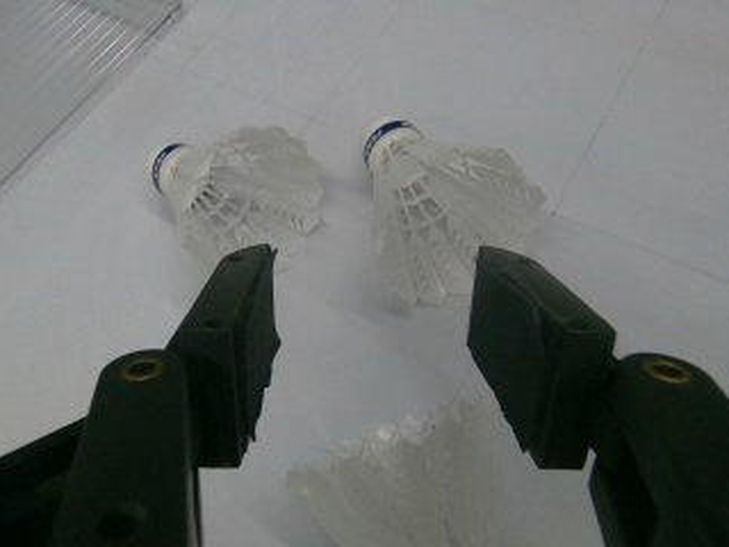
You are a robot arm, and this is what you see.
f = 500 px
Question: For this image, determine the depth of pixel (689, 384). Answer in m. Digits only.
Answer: 0.068

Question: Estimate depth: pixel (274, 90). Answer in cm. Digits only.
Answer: 25.4

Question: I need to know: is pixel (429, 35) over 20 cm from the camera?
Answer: Yes

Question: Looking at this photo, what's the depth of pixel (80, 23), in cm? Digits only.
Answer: 29.6

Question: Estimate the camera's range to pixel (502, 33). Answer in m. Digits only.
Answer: 0.254

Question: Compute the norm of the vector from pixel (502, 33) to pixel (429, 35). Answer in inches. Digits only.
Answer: 1.4

